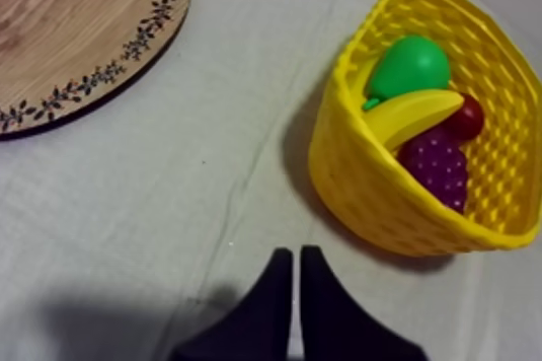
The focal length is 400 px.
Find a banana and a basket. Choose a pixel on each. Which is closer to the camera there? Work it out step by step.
Banana: at (413, 117), depth ~ 29.0 cm
Basket: at (366, 177), depth ~ 22.1 cm
Comparison: 22.1 < 29.0
Closer to the camera: basket
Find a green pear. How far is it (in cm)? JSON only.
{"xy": [412, 65], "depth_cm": 31.5}
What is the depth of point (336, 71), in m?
0.212
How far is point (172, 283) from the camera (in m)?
0.230
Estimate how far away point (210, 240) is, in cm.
25.2
